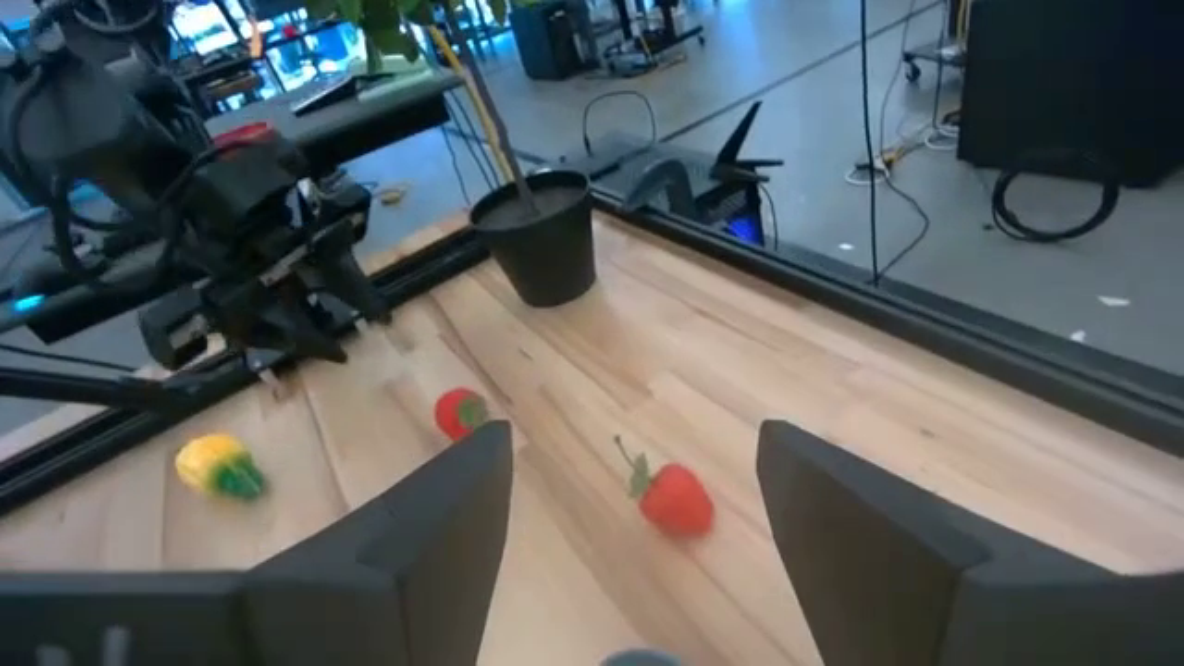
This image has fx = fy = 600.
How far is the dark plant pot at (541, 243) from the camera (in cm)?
55.8
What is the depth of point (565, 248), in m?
0.55
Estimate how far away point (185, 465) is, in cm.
47.5
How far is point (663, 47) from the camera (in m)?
4.68
